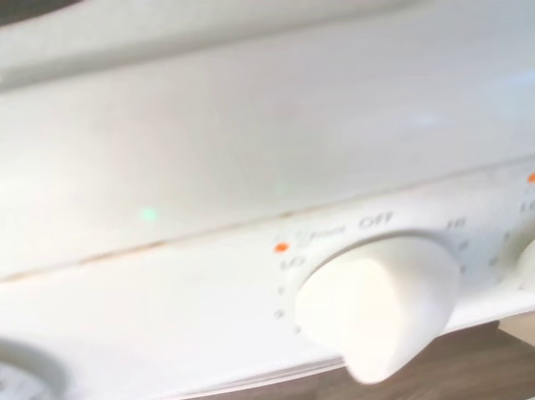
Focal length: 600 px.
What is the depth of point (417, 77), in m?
0.13
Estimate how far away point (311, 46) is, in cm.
13.2
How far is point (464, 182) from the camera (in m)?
0.15
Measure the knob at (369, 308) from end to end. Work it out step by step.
Physical size ≈ 4.7 cm
Opposite edges: (327, 346), (441, 246)
Apparent size = √((441 - 327)² + (346 - 246)²) = 152 px
